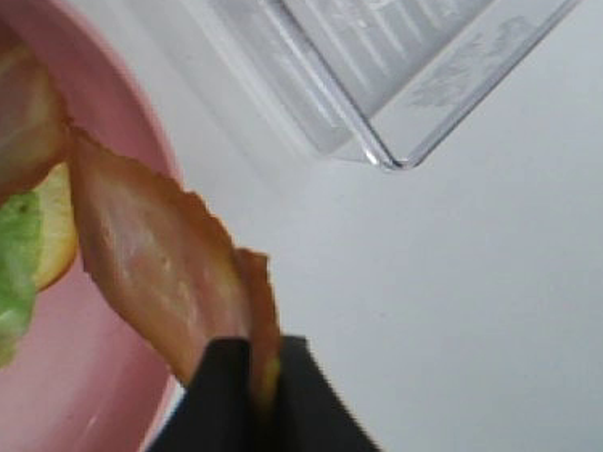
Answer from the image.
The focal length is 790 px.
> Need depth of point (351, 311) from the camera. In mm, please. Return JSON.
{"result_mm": 321}
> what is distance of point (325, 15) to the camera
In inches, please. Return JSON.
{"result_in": 12.1}
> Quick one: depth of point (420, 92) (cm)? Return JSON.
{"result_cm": 31.1}
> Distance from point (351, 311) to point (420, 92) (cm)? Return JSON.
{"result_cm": 9.1}
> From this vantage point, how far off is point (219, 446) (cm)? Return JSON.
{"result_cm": 8.7}
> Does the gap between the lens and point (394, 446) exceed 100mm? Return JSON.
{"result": true}
